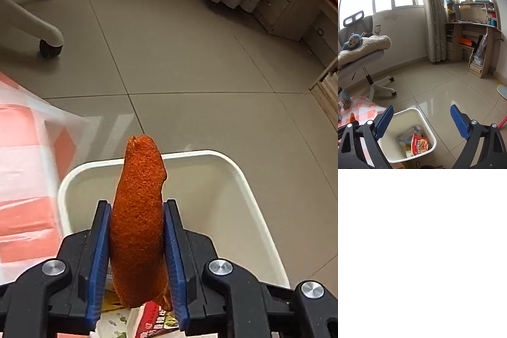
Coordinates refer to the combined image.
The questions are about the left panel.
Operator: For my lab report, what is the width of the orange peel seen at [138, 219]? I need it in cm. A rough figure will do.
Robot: Around 2 cm, I'd say.
